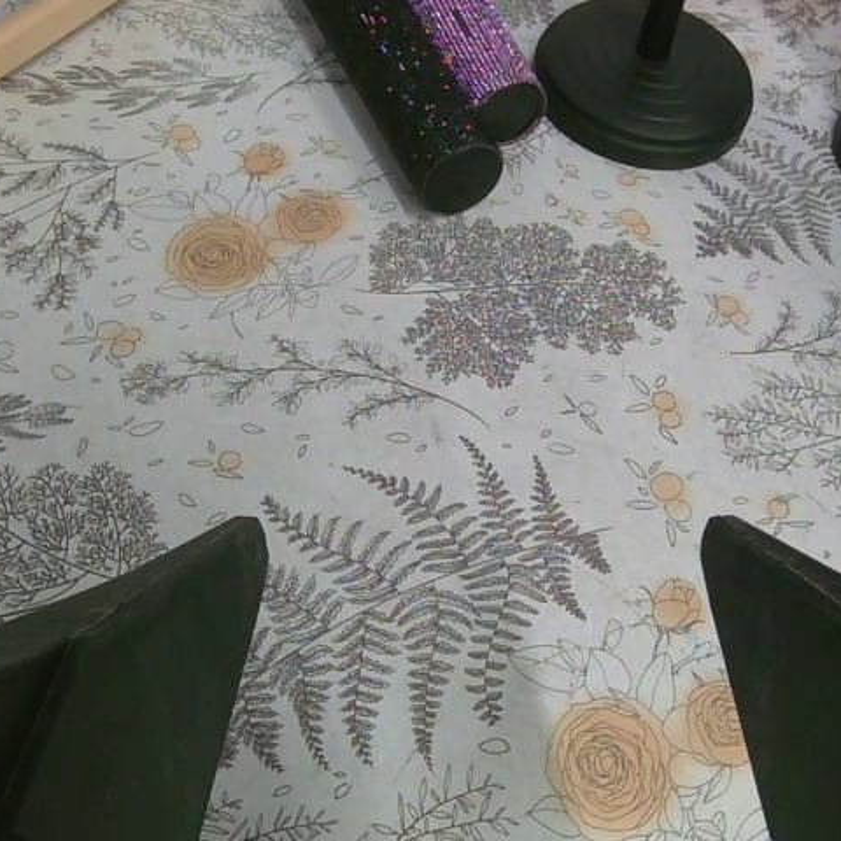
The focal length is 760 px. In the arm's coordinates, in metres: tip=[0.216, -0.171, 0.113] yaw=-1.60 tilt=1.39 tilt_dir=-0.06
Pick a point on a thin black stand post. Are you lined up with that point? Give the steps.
Thin black stand post: at (642, 70)
Spot straight below the gripper: (445, 647)
Error right in the picture ≈ 0.083 m
Error up in the picture ≈ 0.270 m
Picture right, in the arm's axes = (cos(yaw), sin(yaw)) = (cos(-1.60), sin(-1.60)) = (-0.029, -1.000)
Picture up, in the arm's axes = (-sin(yaw), cos(yaw)) = (1.000, -0.029)
Move = error right * picture right + error up * picture up = 0.083 * (-0.029, -1.000) + 0.270 * (1.000, -0.029) = (0.268, -0.091) m
Target = tip + move = (0.216, -0.171) + (0.268, -0.091) = (0.484, -0.262) m
Length of the move = sqrt(0.268^2 + (-0.091)^2) = 0.283 m
Lined up (within 0.02 m)? 0.283 >= 0.02, so no
